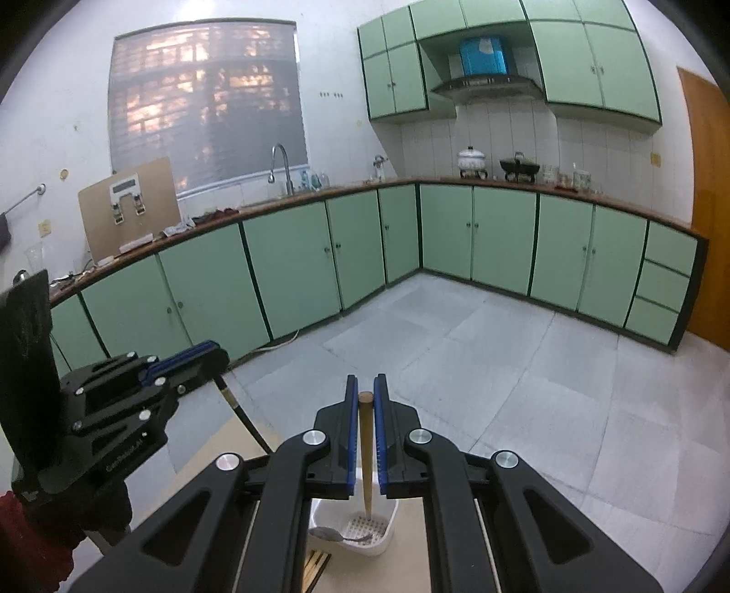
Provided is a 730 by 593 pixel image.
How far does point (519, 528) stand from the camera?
0.134 feet

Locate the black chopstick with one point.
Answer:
(242, 415)

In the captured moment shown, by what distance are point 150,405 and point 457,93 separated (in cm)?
234.1

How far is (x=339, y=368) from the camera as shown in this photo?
53.69 inches

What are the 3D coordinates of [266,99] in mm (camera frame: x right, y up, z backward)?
(-702, 1501, -1474)

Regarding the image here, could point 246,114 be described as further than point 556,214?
Yes

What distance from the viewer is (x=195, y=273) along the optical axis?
1.130 meters

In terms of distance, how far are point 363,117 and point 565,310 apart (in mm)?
2245

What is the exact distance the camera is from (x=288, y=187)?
1718mm

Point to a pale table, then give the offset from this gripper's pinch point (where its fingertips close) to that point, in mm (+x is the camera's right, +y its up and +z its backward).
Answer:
[217,441], offset (-271, -202, -292)

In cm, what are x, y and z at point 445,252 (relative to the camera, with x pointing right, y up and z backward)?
(62.6, 44.9, -208.1)

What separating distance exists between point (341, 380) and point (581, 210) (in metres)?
1.630

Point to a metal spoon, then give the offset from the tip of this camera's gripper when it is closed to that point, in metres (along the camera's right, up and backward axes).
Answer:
(329, 534), offset (-0.033, -0.159, -0.057)

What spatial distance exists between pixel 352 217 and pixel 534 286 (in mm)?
1275

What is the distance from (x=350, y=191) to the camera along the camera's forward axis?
1.576 m

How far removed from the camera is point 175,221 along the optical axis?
1.141m

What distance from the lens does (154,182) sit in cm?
99.4

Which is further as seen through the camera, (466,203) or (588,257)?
(466,203)

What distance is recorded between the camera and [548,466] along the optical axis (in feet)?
2.375
